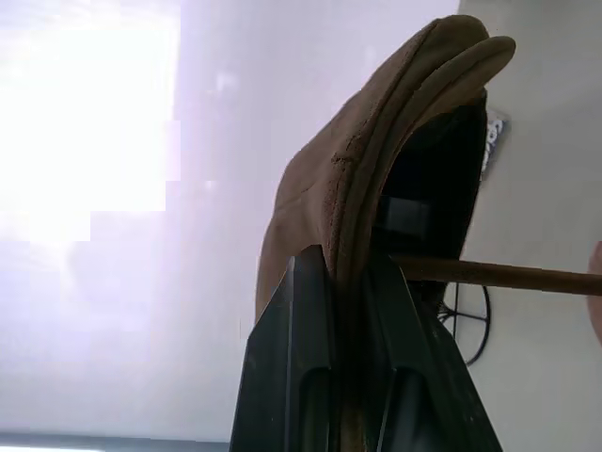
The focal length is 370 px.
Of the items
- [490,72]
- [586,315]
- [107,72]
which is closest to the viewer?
[490,72]

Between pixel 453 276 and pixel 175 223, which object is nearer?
pixel 453 276

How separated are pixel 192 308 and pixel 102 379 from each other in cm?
26.7

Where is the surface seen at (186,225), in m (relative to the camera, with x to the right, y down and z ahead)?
(-0.222, -0.003, 0.728)

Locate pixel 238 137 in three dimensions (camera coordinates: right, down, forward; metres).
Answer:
(-0.112, -0.165, 0.679)

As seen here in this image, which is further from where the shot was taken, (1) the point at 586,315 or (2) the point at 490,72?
(1) the point at 586,315

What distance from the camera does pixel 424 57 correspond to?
0.093 meters

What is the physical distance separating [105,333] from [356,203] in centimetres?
86.2

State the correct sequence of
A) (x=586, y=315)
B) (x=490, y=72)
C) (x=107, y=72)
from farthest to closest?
(x=107, y=72) → (x=586, y=315) → (x=490, y=72)

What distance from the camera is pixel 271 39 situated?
0.633 m

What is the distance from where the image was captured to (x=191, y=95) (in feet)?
2.144

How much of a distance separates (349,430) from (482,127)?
0.390ft

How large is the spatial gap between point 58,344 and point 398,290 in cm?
92.5

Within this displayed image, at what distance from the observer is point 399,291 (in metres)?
0.071

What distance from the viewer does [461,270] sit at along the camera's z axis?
111mm

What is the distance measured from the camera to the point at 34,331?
777 millimetres

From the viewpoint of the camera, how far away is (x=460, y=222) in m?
0.158

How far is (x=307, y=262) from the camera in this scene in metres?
0.082

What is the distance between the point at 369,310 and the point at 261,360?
0.069ft

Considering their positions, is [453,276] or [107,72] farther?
[107,72]

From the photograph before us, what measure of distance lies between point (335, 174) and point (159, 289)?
2.508 feet

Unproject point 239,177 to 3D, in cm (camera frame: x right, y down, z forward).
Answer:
(-11.4, -9.4, 70.2)

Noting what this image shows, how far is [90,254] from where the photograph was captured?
74.3cm
